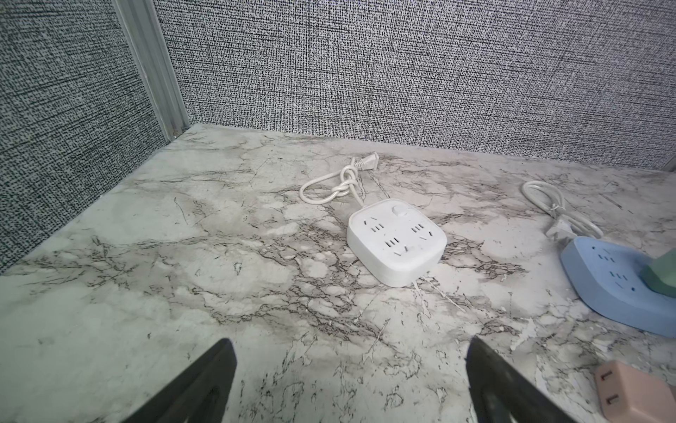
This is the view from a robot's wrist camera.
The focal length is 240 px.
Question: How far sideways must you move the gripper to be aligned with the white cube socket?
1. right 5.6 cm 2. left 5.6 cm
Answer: 1

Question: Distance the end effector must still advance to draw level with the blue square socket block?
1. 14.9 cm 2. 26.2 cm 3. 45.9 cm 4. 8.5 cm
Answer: 1

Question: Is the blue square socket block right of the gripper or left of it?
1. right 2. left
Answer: 1

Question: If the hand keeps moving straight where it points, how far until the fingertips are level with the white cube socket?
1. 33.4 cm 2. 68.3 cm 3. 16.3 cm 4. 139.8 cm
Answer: 3

